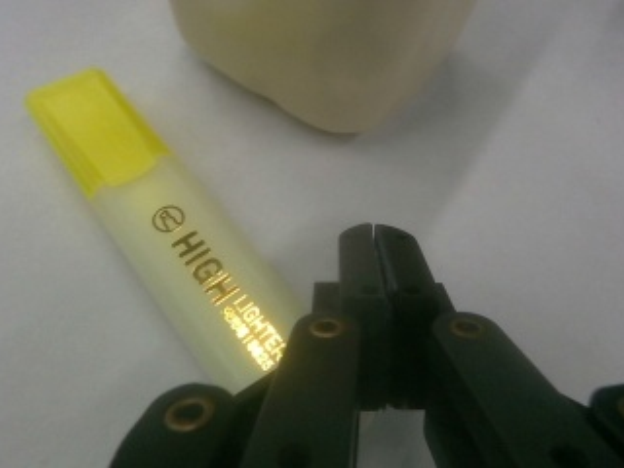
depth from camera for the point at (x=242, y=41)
11.7 centimetres.

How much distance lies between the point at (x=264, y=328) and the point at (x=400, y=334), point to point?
3.1 centimetres.

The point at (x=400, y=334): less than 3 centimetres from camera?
No.

